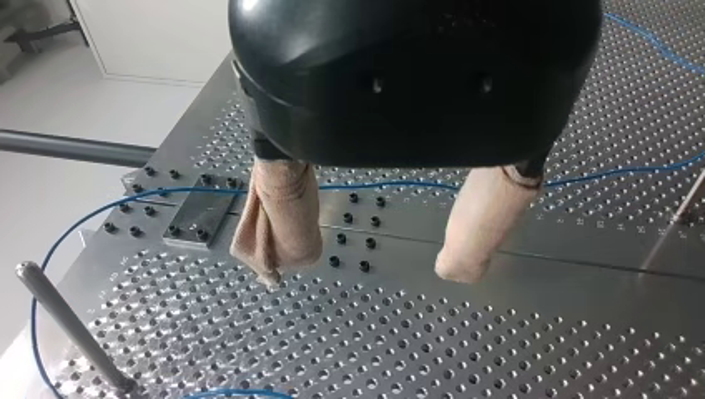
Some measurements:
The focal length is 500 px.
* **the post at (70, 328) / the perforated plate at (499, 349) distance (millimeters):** 325
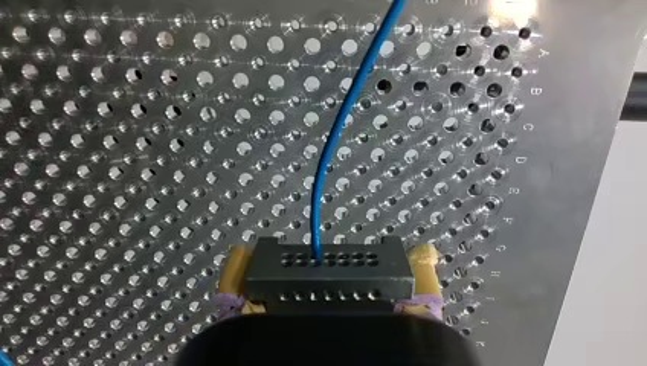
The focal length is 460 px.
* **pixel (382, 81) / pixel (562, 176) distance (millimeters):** 120
